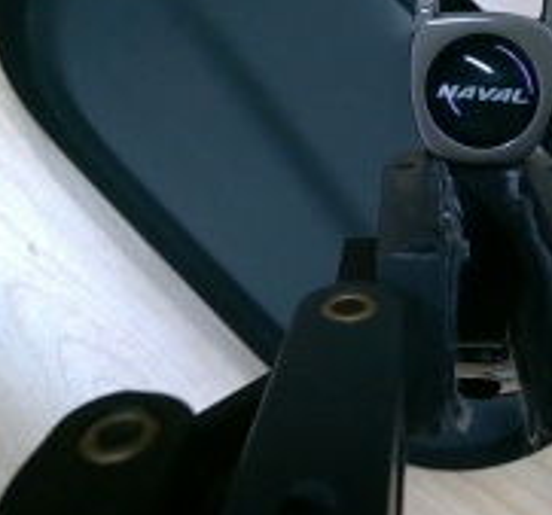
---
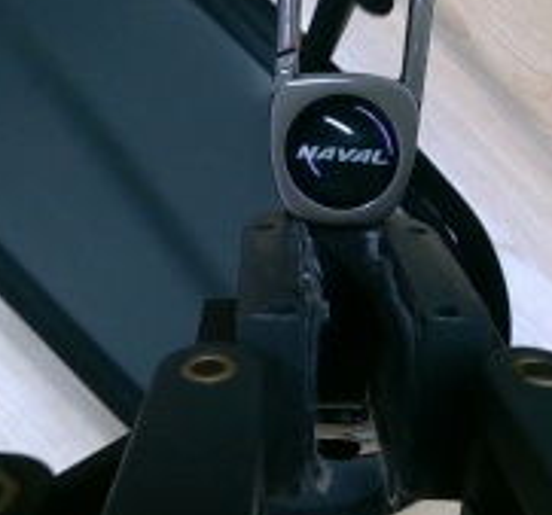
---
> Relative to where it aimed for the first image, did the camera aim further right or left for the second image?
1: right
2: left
1
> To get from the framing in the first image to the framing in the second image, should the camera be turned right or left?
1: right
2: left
1
